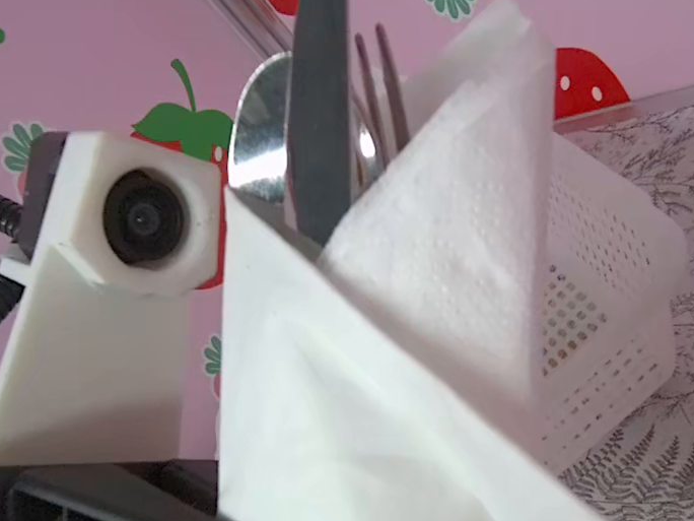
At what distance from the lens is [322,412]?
0.333 ft

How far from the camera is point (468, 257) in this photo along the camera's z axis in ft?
0.352

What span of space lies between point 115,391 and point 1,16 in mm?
628

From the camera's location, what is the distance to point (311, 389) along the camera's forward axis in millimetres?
104

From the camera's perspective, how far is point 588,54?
2.134ft

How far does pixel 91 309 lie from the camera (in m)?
0.167

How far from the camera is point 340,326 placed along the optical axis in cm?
10.3

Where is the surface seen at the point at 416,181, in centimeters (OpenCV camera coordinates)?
(1.1, -1.1, 11.0)

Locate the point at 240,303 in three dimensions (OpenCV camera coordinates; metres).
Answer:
(-0.018, 0.008, 0.121)

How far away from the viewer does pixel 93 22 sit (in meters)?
0.743

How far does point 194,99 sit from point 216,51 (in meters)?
0.061

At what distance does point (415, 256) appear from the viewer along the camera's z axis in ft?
0.351

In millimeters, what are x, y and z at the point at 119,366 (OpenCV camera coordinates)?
(-55, 25, 169)

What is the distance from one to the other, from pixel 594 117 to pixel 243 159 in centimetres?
62.2

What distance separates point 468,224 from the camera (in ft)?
0.356
